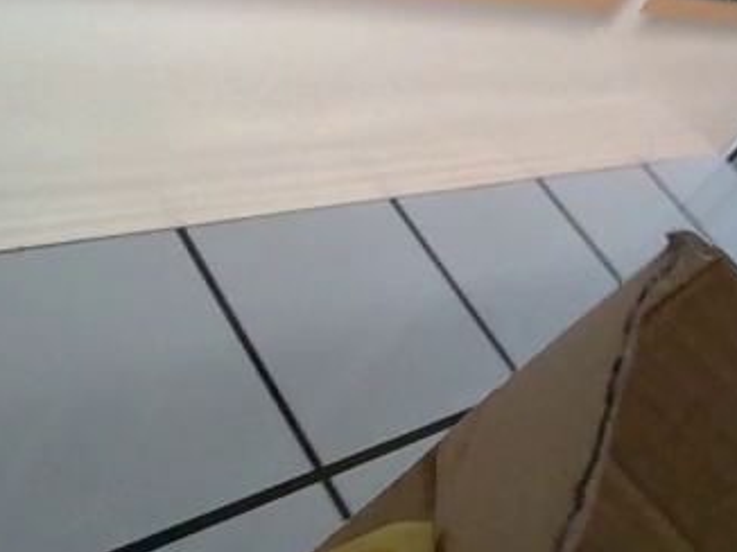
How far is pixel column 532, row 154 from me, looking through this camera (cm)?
Maybe 41.6 centimetres.

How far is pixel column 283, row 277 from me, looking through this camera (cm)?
Maybe 31.5 centimetres.

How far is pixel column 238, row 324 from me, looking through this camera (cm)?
Maybe 29.3 centimetres.

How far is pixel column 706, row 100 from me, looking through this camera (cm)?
Maybe 47.9 centimetres.

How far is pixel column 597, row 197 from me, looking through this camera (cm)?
Maybe 45.3 centimetres.

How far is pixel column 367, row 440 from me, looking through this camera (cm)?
Maybe 28.5 centimetres.

